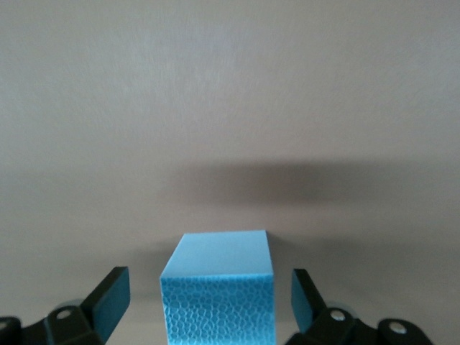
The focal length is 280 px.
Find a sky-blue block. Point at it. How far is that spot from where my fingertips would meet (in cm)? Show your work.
Where the fingertips would meet: pixel (213, 274), depth ≈ 16.4 cm
Sky-blue block: pixel (216, 278), depth ≈ 13.9 cm
Forward = object depth - fingertip depth = 13.9 - 16.4 = -2.5 cm
Right of the fingertips ≈ 0.3 cm
Down from the fingertips ≈ -0.7 cm
Total distance = √(forward² + right² + down²) = √((-2.5)² + 0.3² + (-0.7)²) = 2.6 cm
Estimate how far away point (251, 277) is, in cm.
13.8
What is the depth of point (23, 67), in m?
0.19
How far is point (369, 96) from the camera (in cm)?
18.3
